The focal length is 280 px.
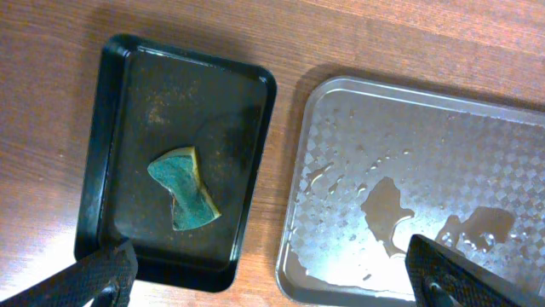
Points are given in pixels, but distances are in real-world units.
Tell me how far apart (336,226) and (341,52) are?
0.740 ft

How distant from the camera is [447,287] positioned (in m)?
0.075

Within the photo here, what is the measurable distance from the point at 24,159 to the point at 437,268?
43.9 centimetres

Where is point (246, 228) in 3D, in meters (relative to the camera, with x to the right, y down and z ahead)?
(-0.036, 0.099, 0.366)

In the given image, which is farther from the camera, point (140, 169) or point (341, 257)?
point (341, 257)

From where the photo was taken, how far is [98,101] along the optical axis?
29.4 cm

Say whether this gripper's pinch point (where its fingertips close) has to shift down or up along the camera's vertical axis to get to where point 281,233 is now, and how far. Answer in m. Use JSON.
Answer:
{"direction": "down", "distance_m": 0.072}

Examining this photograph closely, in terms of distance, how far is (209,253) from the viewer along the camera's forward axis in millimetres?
366

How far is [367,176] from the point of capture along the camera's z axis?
1.200 ft

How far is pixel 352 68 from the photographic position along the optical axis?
13.64 inches

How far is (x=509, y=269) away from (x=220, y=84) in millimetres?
486

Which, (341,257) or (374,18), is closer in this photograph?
(374,18)

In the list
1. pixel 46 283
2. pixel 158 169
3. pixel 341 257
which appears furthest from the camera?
pixel 341 257

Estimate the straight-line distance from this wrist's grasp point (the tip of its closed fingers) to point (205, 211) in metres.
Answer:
0.251

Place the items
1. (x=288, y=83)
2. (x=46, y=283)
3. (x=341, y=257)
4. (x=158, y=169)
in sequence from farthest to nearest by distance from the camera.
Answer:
(x=341, y=257), (x=288, y=83), (x=158, y=169), (x=46, y=283)

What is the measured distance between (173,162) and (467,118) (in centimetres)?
37.8

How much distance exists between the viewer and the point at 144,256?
1.182ft

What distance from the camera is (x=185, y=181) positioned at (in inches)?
12.65

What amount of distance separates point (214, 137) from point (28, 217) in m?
0.257

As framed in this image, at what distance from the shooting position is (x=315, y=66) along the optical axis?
34.3cm

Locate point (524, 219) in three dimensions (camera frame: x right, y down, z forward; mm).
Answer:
(358, 93, 391)

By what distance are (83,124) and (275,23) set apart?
0.265 meters

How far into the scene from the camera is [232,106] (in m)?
0.340

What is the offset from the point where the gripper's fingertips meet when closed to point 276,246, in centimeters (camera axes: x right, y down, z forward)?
(0.5, 9.1, 27.7)

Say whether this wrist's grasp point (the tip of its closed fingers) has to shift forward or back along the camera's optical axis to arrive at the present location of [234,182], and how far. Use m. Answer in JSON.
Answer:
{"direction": "forward", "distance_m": 0.259}

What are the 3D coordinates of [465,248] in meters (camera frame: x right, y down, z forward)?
(0.274, 0.135, 0.391)

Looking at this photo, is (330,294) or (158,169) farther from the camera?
(330,294)
